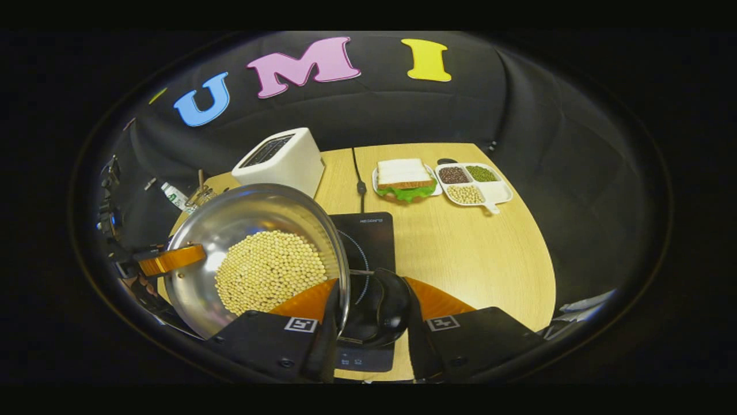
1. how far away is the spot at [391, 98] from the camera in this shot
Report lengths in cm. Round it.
40 cm.
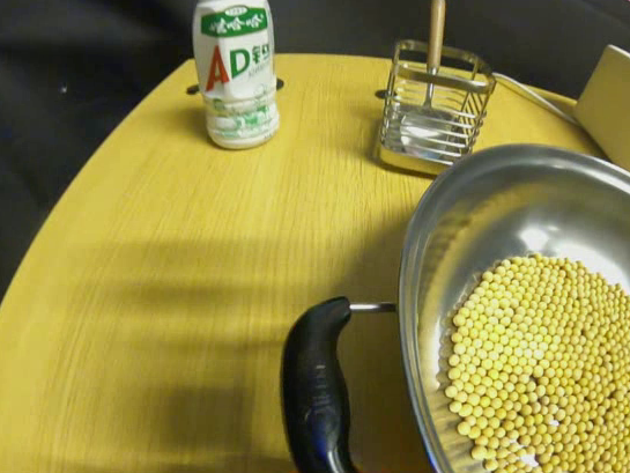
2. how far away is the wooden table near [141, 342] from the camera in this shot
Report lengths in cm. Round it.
18 cm.
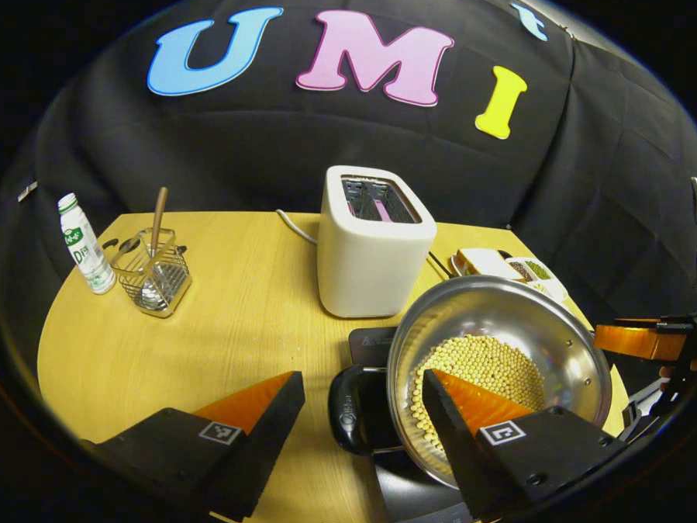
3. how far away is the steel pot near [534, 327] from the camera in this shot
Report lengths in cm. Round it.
24 cm.
